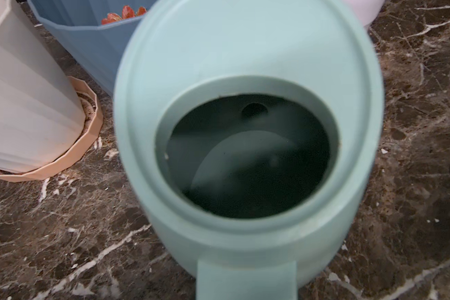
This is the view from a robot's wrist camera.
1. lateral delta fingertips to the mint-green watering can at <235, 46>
0.5 cm to the left
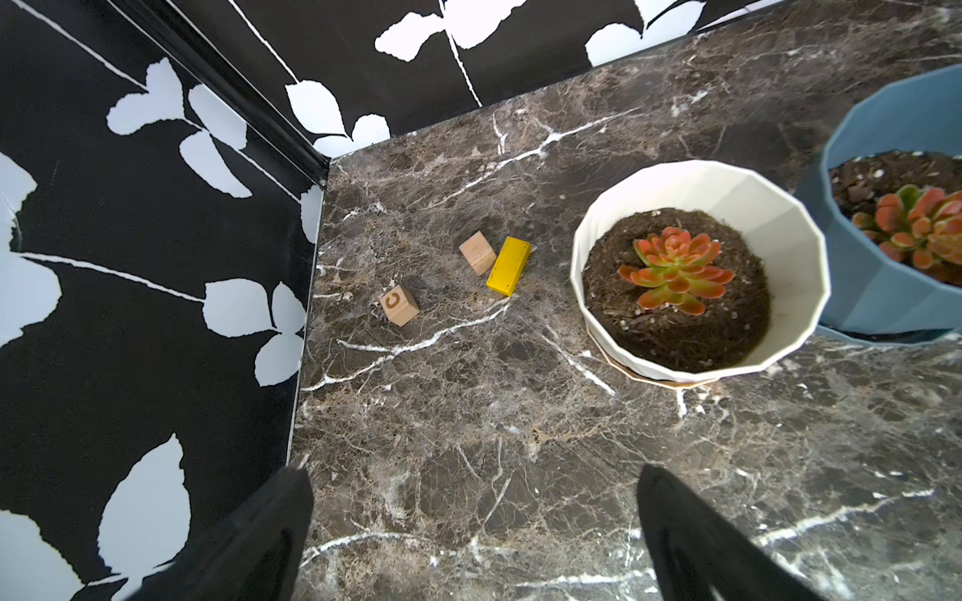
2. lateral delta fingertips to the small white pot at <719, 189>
17.0 cm to the right
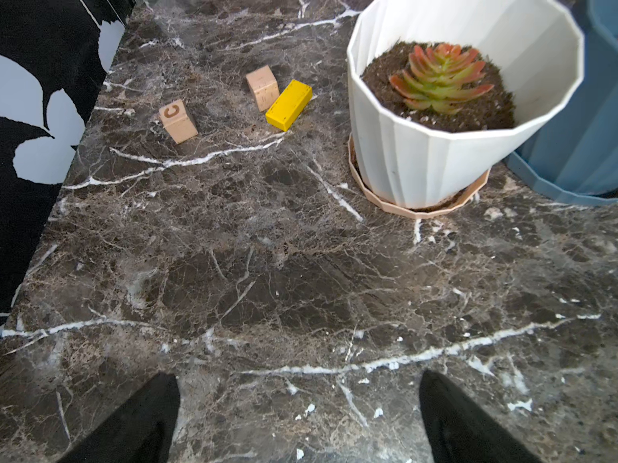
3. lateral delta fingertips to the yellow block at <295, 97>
0.3 cm to the left
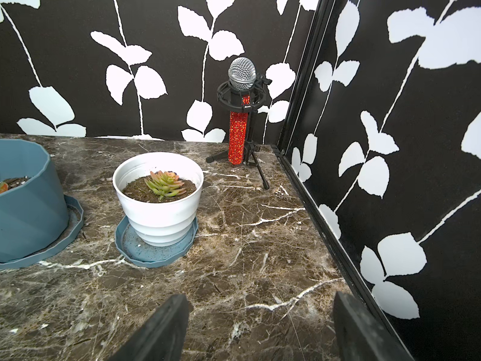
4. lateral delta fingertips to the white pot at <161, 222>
14.6 cm to the left
